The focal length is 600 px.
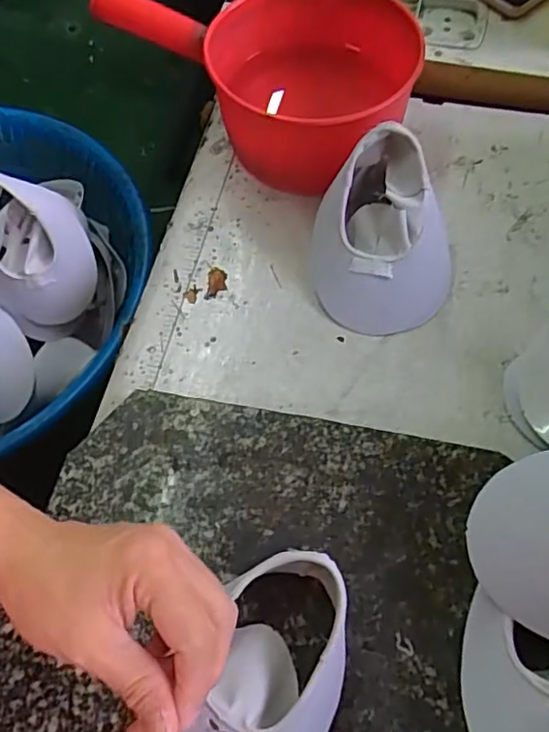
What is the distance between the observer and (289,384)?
0.49 m

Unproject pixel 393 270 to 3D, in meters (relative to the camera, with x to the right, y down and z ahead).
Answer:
(0.097, -0.078, 0.491)

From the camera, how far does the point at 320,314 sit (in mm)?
516

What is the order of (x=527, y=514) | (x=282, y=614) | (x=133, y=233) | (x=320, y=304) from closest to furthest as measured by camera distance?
(x=527, y=514) < (x=282, y=614) < (x=320, y=304) < (x=133, y=233)

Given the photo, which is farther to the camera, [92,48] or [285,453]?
[92,48]

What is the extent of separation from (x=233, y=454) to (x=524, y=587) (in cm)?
21.0

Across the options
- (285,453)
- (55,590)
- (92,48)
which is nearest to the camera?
(55,590)

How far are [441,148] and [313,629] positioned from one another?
461mm

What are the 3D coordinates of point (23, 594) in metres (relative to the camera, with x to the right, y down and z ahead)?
(-0.101, 0.092, 0.244)

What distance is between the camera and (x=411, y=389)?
19.01 inches

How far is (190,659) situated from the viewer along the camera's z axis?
235 millimetres

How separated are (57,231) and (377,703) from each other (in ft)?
1.70

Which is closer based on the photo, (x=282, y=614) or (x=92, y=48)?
(x=282, y=614)

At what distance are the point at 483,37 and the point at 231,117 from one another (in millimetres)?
310

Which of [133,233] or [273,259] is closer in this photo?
[273,259]

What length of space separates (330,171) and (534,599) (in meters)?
0.38

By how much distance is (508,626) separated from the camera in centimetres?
35.5

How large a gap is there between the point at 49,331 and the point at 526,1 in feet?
2.07

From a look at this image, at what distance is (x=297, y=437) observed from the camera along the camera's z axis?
450mm

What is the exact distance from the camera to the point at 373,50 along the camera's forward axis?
587 mm

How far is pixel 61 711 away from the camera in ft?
1.25

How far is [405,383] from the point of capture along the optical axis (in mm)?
485

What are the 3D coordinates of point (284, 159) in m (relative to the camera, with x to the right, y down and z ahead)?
(0.009, -0.186, 0.541)
